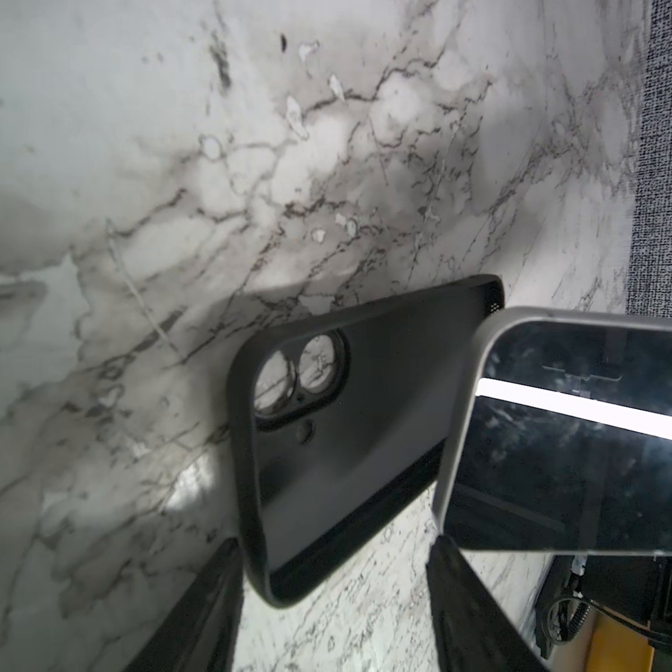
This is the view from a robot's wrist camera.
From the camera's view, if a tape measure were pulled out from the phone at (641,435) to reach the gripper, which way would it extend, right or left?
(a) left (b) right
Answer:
(a) left
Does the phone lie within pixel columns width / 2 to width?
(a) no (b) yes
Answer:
(b) yes
